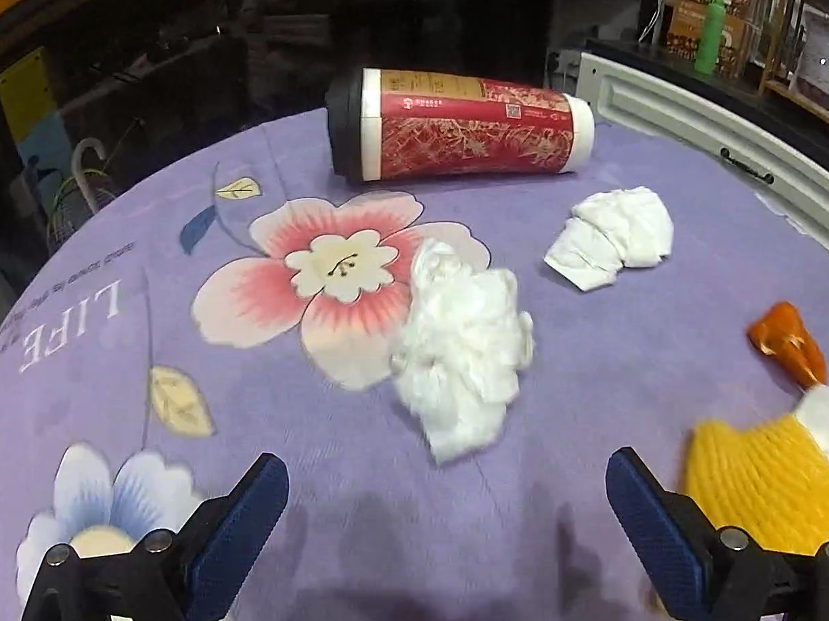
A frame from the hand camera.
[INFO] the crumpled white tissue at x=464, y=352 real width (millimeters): 50
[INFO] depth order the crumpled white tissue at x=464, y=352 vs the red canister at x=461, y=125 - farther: red canister
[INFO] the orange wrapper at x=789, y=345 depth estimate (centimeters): 17
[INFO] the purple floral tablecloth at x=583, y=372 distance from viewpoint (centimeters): 18
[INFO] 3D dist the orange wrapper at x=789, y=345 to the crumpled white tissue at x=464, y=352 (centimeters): 18
